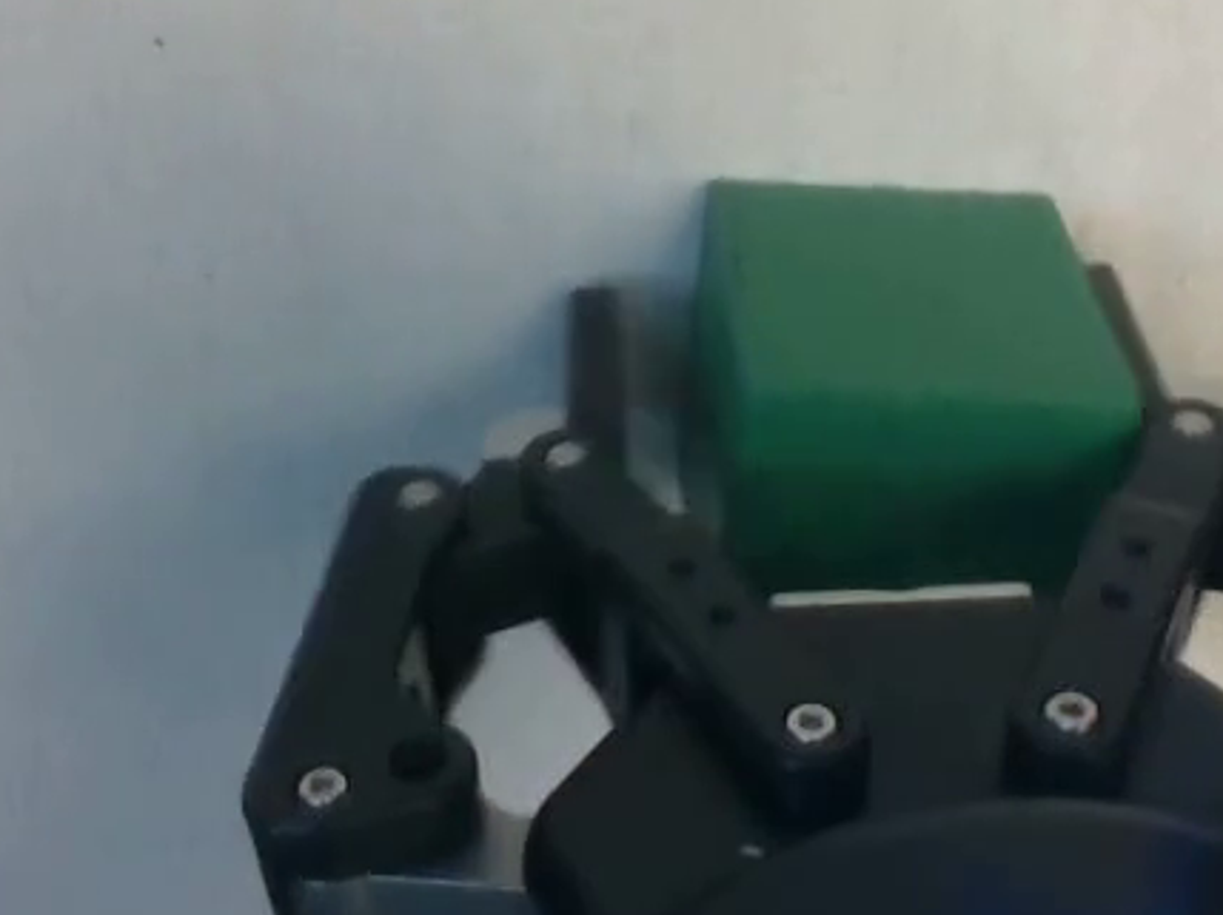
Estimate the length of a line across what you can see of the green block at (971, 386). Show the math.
Actual span ≈ 5.8 cm
Endpoints: (697, 386), (1138, 386)
Span in pixels = 1138 - 697 = 441 px
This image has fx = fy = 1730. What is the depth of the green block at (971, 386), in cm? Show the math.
Distance from the camera = focal length × actual span / span in pixels = 1730 × 5.8 / 441 = 22.8 cm
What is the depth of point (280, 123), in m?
0.237
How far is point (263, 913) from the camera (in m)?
0.350
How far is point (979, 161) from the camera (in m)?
0.244
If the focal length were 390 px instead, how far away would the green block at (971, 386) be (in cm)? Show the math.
Distance from the camera = focal length × actual span / span in pixels = 390 × 5.8 / 441 = 5.1 cm
